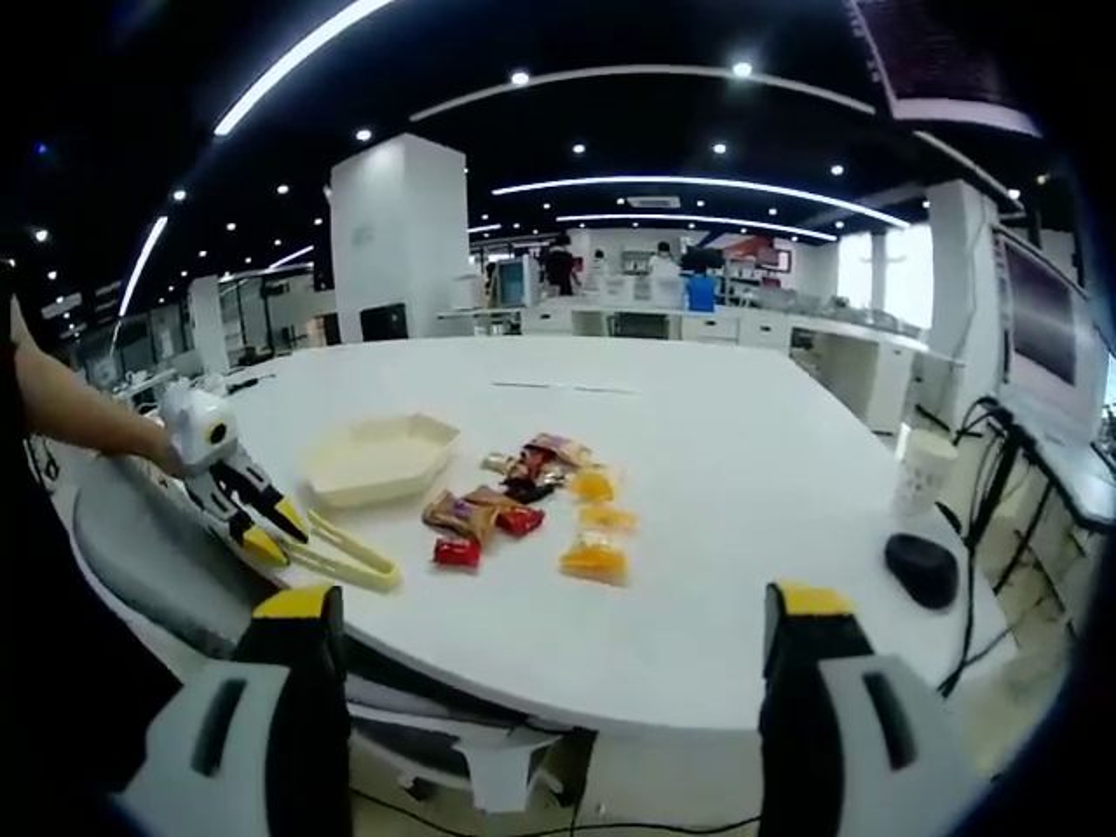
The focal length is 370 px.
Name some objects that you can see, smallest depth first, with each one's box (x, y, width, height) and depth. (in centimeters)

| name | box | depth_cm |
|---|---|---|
| orange candy packet | [560, 534, 68, 52] | 26.7 |
| red wrapped candy | [434, 539, 47, 31] | 27.7 |
| brown candy packet | [422, 492, 78, 54] | 30.8 |
| red wrapped candy | [497, 507, 49, 30] | 31.0 |
| brown candy packet | [462, 487, 63, 22] | 34.6 |
| brown candy packet | [527, 434, 66, 35] | 42.2 |
| beige tray | [305, 413, 154, 96] | 44.2 |
| gray chair | [793, 293, 30, 23] | 301.3 |
| gray chair | [755, 286, 42, 26] | 328.9 |
| wall-mounted screen | [757, 246, 35, 26] | 400.0 |

